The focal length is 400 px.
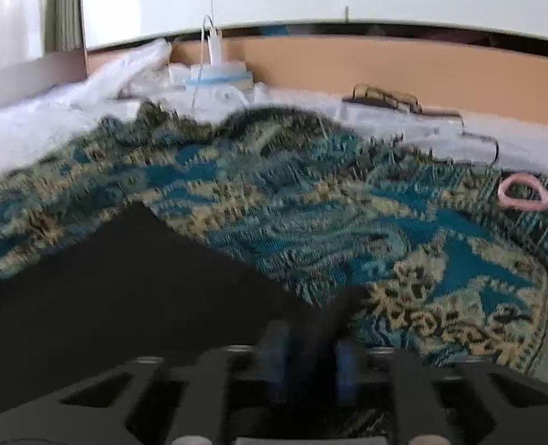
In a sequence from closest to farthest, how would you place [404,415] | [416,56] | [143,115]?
1. [404,415]
2. [143,115]
3. [416,56]

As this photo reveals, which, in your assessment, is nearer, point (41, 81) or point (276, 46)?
point (276, 46)

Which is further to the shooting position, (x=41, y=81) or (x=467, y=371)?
(x=41, y=81)

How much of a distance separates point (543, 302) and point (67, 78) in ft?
5.751

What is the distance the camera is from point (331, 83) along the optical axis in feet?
2.434

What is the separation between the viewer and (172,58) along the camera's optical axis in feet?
3.280

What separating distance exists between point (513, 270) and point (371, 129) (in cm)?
26.5

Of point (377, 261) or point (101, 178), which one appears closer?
point (377, 261)

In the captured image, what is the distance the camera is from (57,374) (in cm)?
16.0

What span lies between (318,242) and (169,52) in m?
0.899

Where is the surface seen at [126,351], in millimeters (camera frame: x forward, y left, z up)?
(173, 69, -58)

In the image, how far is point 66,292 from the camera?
215mm

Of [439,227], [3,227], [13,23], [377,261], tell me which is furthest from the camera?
[13,23]

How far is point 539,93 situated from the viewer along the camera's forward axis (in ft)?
1.675

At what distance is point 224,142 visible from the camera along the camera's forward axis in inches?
16.56

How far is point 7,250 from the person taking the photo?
0.902ft

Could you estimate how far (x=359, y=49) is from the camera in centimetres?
67.9

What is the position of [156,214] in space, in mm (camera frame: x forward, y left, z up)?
(284, 84, 6)

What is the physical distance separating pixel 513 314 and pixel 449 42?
21.70 inches

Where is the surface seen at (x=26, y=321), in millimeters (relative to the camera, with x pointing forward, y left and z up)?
(193, 139, -53)

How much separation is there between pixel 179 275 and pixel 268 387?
14.5cm

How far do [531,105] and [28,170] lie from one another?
0.720 metres

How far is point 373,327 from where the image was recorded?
178mm
